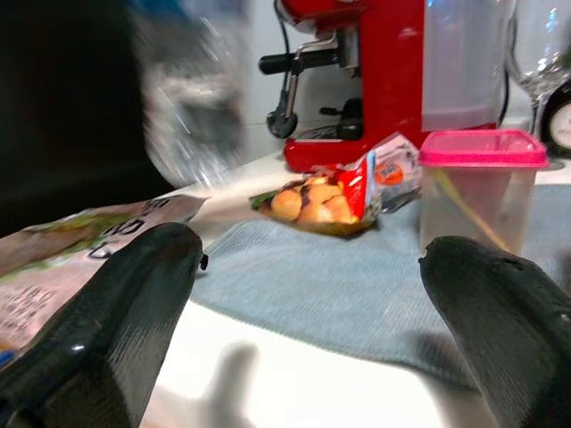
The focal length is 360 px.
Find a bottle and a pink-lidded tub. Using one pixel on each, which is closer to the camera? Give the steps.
Bottle: at (556, 119), depth ≈ 39.5 cm
Pink-lidded tub: at (478, 173), depth ≈ 18.1 cm
Depths: 18.1 < 39.5
Closer: pink-lidded tub
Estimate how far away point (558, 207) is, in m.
0.251
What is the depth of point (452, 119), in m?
0.370
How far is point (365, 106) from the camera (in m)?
0.406
